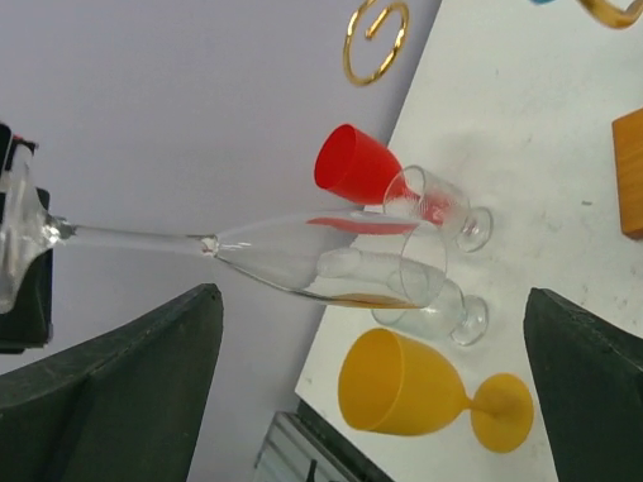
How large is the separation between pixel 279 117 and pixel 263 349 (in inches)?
13.53

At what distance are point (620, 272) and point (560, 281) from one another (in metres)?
0.06

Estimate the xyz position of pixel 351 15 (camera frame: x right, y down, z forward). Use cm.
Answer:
(4.6, -34.0, 82.0)

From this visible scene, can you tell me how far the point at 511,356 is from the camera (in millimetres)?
532

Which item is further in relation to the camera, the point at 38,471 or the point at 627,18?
the point at 627,18

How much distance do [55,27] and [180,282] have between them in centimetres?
34.1

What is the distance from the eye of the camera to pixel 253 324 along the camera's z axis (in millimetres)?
827

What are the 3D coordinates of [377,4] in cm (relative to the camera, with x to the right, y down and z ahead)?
(8.9, -36.8, 83.9)

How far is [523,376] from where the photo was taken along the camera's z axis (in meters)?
0.51

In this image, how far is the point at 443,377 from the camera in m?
0.44

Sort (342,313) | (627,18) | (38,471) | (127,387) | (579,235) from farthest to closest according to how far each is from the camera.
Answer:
(342,313), (579,235), (627,18), (127,387), (38,471)

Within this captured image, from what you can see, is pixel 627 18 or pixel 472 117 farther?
pixel 472 117

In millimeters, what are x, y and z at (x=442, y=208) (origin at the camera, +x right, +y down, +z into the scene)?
(130, -35, 577)

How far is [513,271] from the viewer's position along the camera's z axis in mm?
565

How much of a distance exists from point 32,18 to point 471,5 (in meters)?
0.58

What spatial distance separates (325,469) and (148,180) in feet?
1.43

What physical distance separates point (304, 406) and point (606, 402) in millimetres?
773

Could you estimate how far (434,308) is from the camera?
520 mm

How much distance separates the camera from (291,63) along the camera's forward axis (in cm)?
79.0

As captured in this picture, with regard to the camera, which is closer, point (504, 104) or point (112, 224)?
point (504, 104)

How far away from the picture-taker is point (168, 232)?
0.75m

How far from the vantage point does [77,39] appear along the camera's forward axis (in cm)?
66.9

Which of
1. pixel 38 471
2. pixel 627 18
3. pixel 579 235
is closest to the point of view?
pixel 38 471
